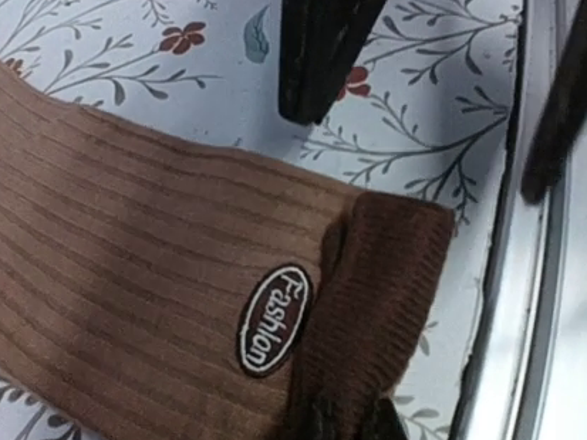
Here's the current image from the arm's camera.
The direction the brown knit must move sideways to be horizontally centred in the image is right.
The brown knit, as compared with the oval label, is found further to the left in the image.
